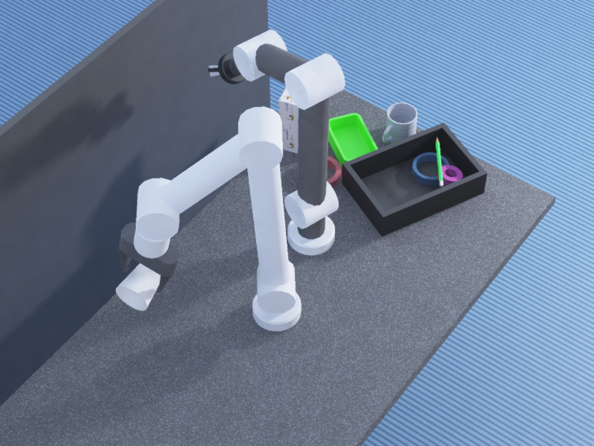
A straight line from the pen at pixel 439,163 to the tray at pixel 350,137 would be 0.27 metres long.
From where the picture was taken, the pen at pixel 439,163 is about 3.17 metres away.
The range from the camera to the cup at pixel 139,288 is 2.81 metres.
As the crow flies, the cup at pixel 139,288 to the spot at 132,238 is 0.16 metres.
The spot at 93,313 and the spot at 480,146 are 1.56 metres apart.
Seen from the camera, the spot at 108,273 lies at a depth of 3.39 metres.
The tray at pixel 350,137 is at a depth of 3.32 metres.
